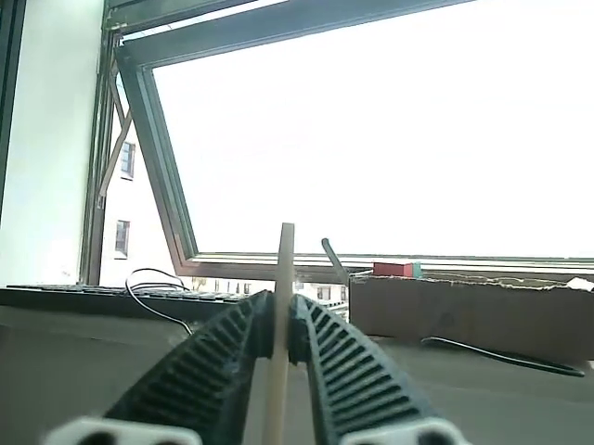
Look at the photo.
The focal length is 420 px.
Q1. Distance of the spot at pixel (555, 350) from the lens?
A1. The spot at pixel (555, 350) sits about 29.1 cm away.

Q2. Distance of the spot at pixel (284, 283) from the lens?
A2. The spot at pixel (284, 283) sits about 13.5 cm away.

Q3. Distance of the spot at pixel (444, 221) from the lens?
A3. The spot at pixel (444, 221) sits about 68.5 cm away.

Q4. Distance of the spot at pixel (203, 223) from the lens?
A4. The spot at pixel (203, 223) sits about 86.0 cm away.

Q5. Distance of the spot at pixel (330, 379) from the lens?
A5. The spot at pixel (330, 379) sits about 9.2 cm away.

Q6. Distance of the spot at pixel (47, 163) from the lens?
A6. The spot at pixel (47, 163) sits about 65.4 cm away.

